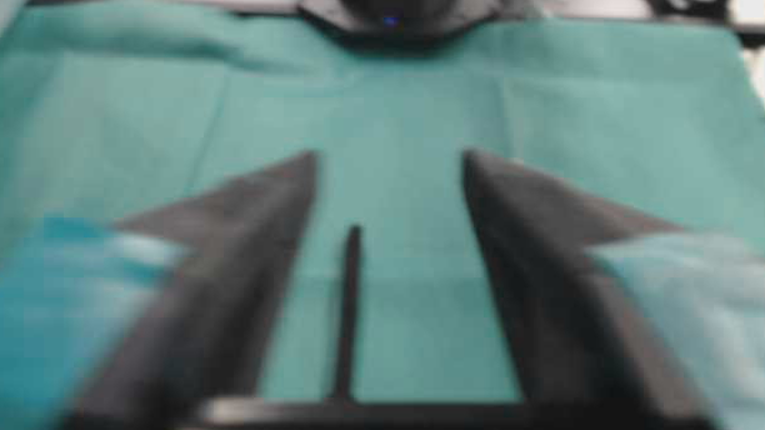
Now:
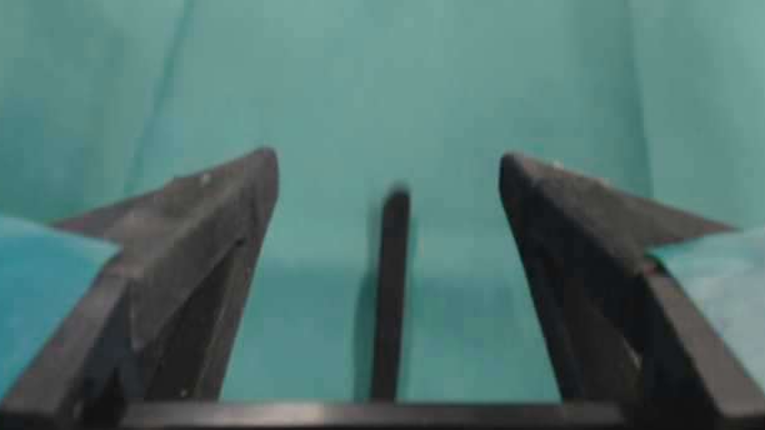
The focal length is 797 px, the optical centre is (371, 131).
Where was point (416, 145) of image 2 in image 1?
[366, 205]
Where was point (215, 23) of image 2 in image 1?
[226, 145]
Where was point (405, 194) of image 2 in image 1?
[359, 228]
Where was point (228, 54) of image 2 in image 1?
[236, 161]
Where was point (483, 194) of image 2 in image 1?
[411, 228]
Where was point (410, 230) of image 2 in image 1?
[363, 248]
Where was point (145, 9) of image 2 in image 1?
[177, 139]
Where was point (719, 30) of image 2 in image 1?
[569, 141]
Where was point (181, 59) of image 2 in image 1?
[204, 164]
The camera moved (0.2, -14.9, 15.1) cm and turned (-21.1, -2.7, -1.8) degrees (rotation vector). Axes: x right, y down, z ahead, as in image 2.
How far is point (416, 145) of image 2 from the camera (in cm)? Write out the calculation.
Match in image 1: (366, 205)
Lens distortion: small
Corrected for the turn = (366, 205) rotated by (21.1, 2.7, 1.8) degrees = (407, -94)
Shift in y = -94 - 145 = -239 px
Pixels from centre = -94 - 131 = -225 px
Depth = (focal length · move down - pixels from centre · move ahead) / shift = (797 · (-14.9) - (-225) · 15.1) / (-239) = (-11875.3 - (-3397.5)) / (-239) = -8477.8 / (-239) = 35.5 cm
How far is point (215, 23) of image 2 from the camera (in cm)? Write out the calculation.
Match in image 1: (226, 145)
Lens distortion: small
Corrected for the turn = (226, 145) rotated by (21.1, 2.7, 1.8) degrees = (261, -164)
Shift in y = -164 - 23 = -187 px
Pixels from centre = -164 - 131 = -295 px
Depth = (focal length · move down - pixels from centre · move ahead) / shift = (797 · (-14.9) - (-295) · 15.1) / (-187) = (-11875.3 - (-4454.5)) / (-187) = -7420.8 / (-187) = 39.7 cm
